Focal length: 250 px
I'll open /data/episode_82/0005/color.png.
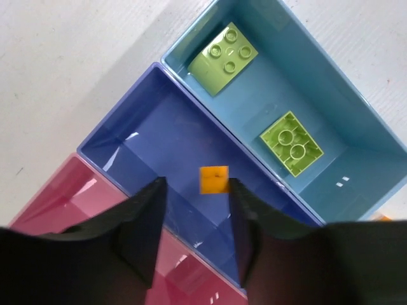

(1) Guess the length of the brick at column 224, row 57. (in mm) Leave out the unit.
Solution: 49
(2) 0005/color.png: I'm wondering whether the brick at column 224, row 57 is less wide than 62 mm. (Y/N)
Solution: Y.
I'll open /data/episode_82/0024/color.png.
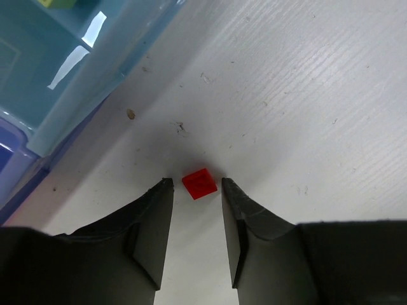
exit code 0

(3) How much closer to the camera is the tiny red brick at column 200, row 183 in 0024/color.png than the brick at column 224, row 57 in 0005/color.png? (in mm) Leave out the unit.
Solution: 44
